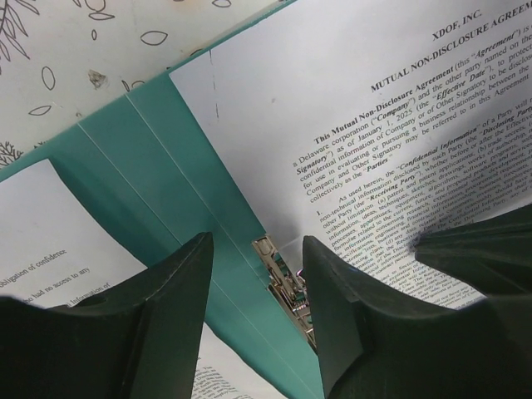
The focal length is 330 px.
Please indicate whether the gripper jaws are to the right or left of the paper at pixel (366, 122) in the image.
left

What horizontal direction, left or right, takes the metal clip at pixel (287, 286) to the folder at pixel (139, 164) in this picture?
left

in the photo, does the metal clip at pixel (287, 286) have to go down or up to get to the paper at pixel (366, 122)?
up

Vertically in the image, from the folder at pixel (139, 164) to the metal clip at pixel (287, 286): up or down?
down

